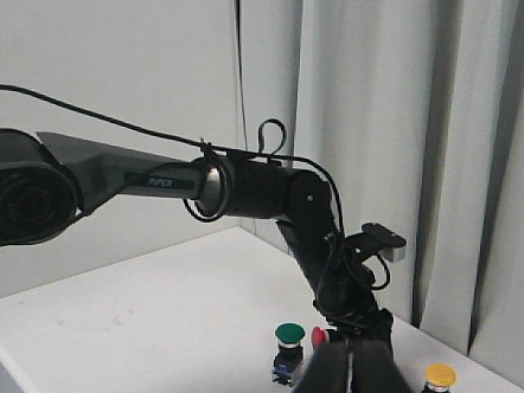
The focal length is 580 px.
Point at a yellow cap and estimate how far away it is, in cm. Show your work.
Pixel: (440, 374)
Endpoints: (426, 375), (455, 375)
Size in the image = 455 - 426 = 29 px
Real size ~ 3.6 cm
Depth = focal length * real size / size in the image = 580 * 3.6 / 29 = 72.0 cm
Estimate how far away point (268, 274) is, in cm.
102.0
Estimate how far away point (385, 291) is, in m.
0.951
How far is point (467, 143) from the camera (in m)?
0.726
